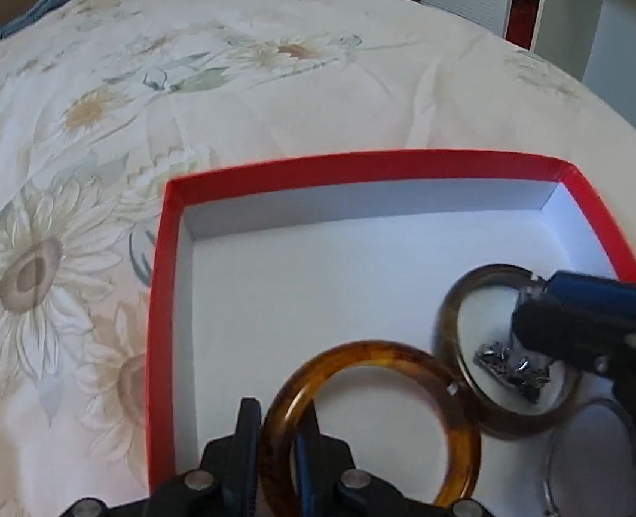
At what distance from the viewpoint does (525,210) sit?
183 mm

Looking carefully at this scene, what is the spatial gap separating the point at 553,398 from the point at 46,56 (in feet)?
2.79

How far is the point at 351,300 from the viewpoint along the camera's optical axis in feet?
0.48

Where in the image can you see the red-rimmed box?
(162,291)

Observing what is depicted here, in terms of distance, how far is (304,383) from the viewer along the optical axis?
0.11m

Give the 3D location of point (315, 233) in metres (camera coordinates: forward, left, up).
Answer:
(0.165, 0.001, 0.011)

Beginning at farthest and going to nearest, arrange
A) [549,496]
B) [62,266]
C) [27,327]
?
1. [62,266]
2. [27,327]
3. [549,496]

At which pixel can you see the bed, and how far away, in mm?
(224,60), 314 mm

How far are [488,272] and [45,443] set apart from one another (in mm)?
210

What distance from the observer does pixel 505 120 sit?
0.23 m

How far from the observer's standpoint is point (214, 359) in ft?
0.43

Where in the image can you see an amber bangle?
(455,418)

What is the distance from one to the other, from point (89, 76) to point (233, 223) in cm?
37.7

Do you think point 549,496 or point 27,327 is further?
point 27,327

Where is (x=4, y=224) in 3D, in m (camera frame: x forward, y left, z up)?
(0.187, 0.215, 0.034)

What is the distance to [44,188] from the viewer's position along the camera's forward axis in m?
0.20

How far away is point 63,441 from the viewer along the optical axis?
110 mm

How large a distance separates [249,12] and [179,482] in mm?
587

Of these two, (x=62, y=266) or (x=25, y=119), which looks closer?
(x=62, y=266)

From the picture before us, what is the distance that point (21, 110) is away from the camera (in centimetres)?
32.5
